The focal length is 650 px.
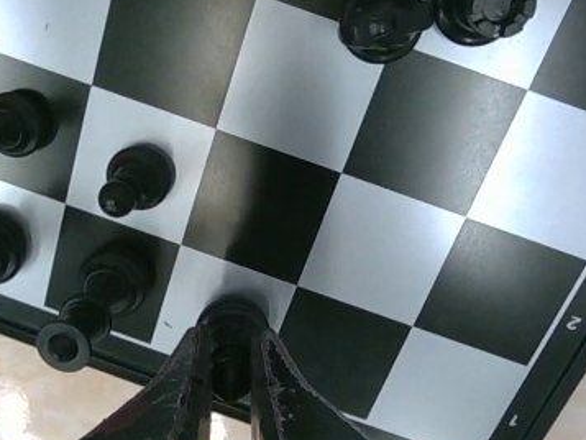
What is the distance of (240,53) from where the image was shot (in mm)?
148

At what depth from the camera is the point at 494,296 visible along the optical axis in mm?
163

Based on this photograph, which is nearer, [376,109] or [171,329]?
[376,109]

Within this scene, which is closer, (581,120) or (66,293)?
(581,120)

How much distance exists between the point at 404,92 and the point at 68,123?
81 millimetres

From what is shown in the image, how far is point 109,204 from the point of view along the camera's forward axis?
5.41 inches

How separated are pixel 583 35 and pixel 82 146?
0.382 ft

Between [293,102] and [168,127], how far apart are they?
3.0 cm

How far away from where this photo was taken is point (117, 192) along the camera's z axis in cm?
13.8

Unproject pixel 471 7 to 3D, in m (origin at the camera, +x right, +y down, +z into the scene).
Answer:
(0.031, -0.037, 0.116)

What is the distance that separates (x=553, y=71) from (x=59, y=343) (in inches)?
4.80

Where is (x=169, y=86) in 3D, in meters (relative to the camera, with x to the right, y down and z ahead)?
(-0.029, -0.031, 0.151)

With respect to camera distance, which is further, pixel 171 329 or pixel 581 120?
pixel 171 329

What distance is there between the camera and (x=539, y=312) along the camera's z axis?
0.536 feet

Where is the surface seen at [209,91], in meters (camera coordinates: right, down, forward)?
(-0.020, -0.030, 0.151)

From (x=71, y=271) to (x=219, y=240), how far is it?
0.138ft

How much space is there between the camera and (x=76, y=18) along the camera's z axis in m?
0.147

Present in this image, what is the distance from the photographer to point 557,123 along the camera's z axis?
148 millimetres

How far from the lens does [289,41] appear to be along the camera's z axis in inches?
5.75

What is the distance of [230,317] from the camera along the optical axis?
0.165 metres
